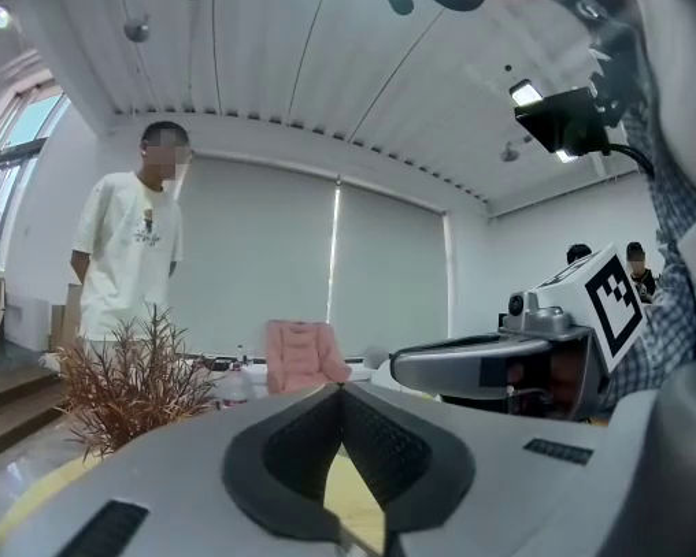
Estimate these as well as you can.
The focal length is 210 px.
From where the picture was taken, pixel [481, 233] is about 300 cm away.
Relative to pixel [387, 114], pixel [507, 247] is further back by 114 cm.
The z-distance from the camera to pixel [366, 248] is 241 cm.
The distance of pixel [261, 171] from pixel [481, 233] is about 329 cm.
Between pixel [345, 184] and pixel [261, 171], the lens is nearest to pixel [261, 171].
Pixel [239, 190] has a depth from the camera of 192 cm.
